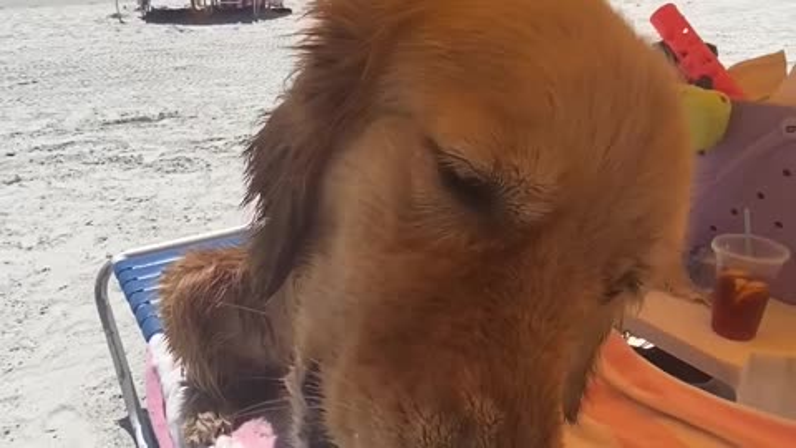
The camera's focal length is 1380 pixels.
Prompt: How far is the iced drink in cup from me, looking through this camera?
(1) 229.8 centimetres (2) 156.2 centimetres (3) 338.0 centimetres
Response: (2)

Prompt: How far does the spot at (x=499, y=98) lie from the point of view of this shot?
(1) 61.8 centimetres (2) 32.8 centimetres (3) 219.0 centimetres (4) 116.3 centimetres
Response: (4)

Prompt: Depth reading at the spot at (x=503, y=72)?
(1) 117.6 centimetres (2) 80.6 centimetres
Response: (1)

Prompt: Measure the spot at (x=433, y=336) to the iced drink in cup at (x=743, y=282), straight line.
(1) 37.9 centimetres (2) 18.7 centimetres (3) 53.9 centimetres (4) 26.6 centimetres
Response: (3)

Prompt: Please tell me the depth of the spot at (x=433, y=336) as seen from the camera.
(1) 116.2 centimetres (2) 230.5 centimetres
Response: (1)

